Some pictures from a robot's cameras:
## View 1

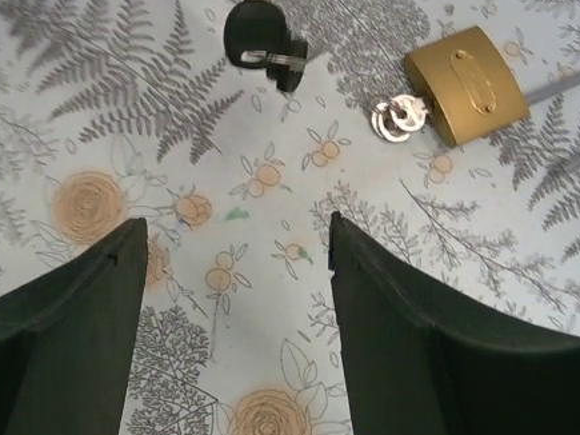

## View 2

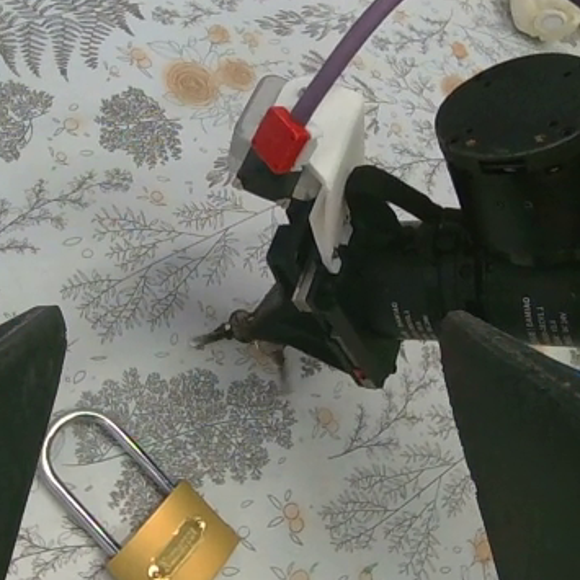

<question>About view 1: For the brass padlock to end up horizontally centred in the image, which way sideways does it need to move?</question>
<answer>Left</answer>
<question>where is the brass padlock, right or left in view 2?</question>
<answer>Left</answer>
